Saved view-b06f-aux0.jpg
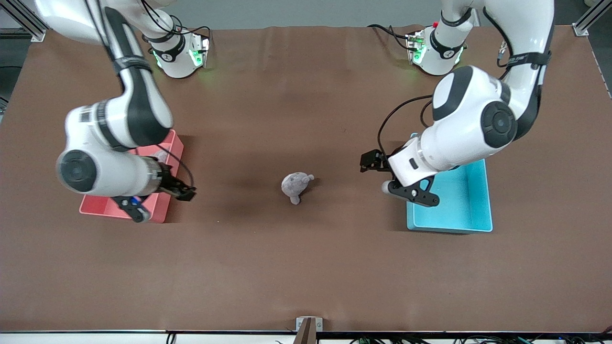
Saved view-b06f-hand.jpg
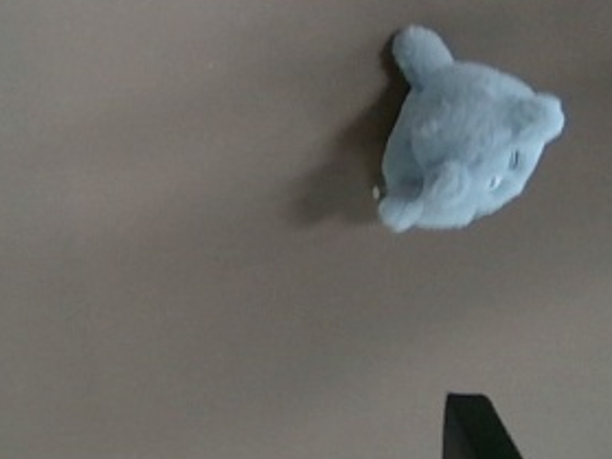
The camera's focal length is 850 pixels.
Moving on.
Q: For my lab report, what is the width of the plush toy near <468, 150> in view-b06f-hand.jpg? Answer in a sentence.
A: The plush toy near <468, 150> in view-b06f-hand.jpg is approximately 0.081m in width.
